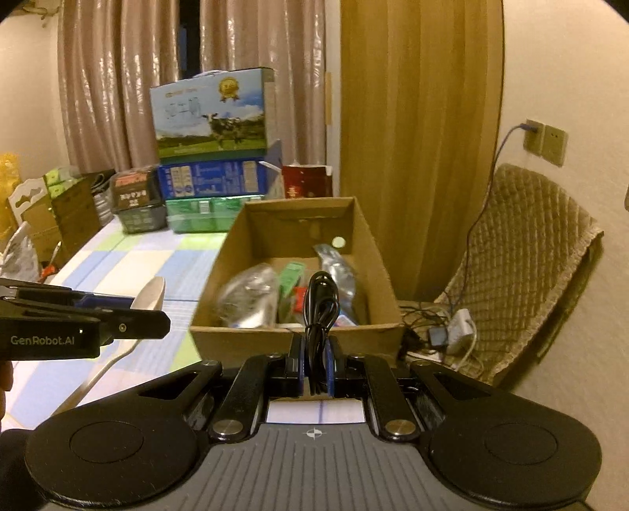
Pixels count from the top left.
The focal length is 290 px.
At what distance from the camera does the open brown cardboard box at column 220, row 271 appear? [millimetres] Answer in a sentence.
The estimated depth of the open brown cardboard box at column 220, row 271 from the camera is 385 mm.
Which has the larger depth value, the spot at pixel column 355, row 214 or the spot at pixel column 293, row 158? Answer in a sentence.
For the spot at pixel column 355, row 214 versus the spot at pixel column 293, row 158, the deeper object is the spot at pixel column 293, row 158.
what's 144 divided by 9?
16
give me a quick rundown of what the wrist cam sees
A black gripper is holding a bundled black cable in front of an open cardboard box with packets inside, on a checked tablecloth. Stacked boxes and shiny curtains are behind it, and another gripper labelled GenRobot is on the left. On the right there's a quilted tan panel and a wall outlet with a cord plugged in.
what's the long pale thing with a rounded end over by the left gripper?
A spoon
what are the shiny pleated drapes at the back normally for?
Covering a window
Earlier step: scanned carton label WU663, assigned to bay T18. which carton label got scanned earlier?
The scanned carton label was WU663.
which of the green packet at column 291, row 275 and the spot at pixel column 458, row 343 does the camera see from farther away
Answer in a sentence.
Out of the green packet at column 291, row 275 and the spot at pixel column 458, row 343, the one further from the camera is the spot at pixel column 458, row 343.
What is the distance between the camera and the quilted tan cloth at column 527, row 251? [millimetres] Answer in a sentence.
The image puts the quilted tan cloth at column 527, row 251 at a depth of 565 mm.
